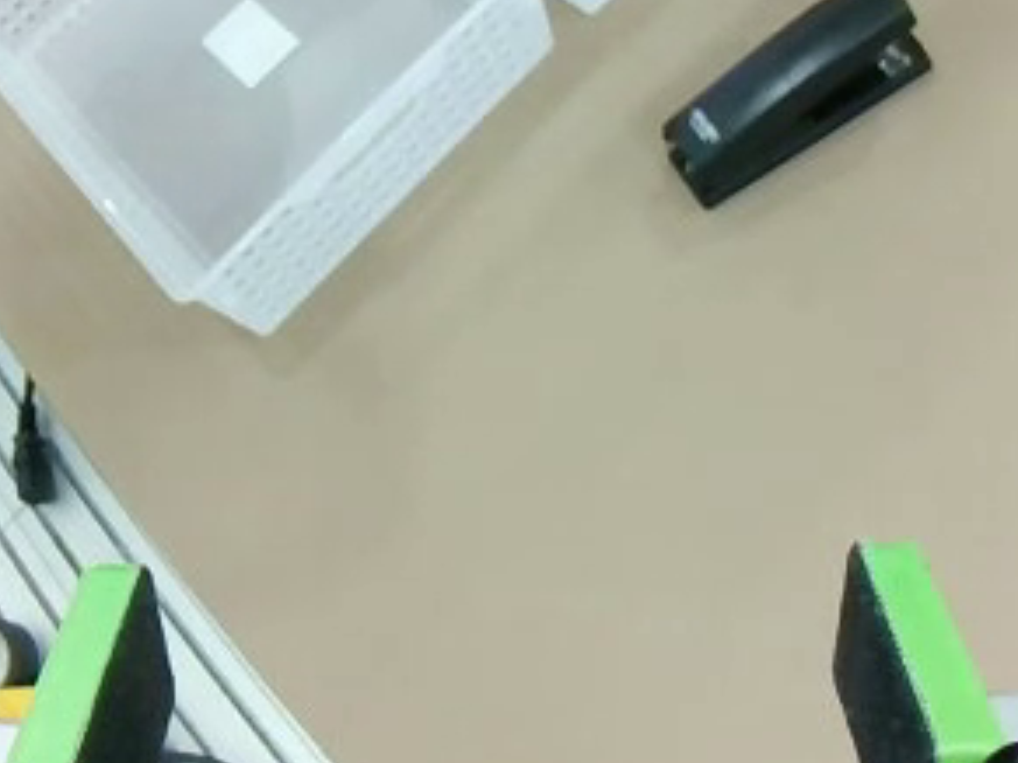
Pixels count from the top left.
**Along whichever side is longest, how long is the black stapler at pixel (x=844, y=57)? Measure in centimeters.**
Looks like 11.4 cm.

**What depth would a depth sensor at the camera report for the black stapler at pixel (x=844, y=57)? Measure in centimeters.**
49.3 cm from the camera.

